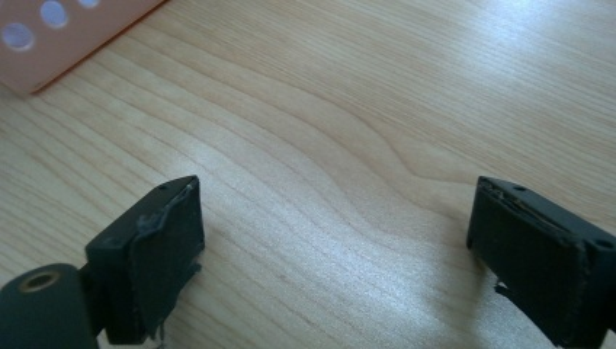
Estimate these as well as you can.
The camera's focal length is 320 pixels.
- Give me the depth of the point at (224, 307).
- ~9.3 cm
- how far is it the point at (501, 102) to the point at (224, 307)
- ~12.9 cm
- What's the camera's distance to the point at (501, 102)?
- ~12.8 cm
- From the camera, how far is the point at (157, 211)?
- ~6.8 cm
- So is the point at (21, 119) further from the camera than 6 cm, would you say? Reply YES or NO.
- YES
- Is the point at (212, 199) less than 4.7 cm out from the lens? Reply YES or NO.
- NO
